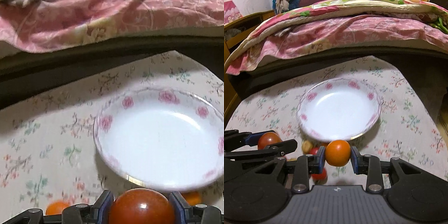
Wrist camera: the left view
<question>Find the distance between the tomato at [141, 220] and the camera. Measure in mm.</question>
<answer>The camera is 108 mm from the tomato at [141, 220].</answer>
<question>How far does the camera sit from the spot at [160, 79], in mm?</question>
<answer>It's about 419 mm away.</answer>
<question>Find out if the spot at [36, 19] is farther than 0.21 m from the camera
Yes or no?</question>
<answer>Yes</answer>
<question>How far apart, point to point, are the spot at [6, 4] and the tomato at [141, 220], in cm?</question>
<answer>35.8 cm or so.</answer>
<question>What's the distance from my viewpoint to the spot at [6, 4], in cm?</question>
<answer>Depth: 29.7 cm.</answer>
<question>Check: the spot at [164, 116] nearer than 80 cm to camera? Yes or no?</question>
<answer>Yes</answer>
